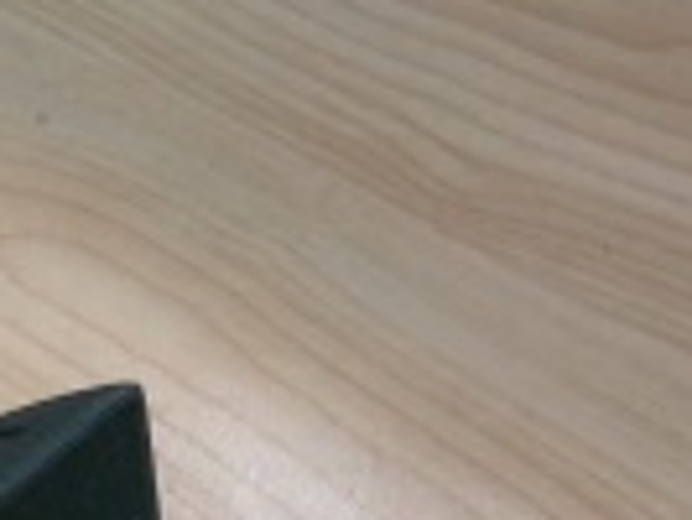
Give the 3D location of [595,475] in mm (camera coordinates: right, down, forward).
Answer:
(44, 38, 193)

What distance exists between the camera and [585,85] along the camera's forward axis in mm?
286

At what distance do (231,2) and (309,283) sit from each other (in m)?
0.113

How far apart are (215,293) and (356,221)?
35 mm

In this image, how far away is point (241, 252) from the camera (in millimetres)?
240

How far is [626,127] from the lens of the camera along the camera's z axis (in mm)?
272

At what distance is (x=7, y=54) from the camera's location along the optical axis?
296 mm

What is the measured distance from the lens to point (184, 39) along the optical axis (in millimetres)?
301

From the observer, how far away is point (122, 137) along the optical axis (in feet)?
0.884

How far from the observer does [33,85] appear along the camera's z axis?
28.6cm

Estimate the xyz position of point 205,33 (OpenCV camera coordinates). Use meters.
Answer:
(-0.033, -0.056, 0.304)

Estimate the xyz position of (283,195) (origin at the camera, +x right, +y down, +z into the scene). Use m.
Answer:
(-0.012, -0.014, 0.254)

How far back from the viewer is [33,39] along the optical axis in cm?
30.2

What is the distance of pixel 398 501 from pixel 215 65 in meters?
0.139

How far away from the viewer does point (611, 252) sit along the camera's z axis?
237 mm
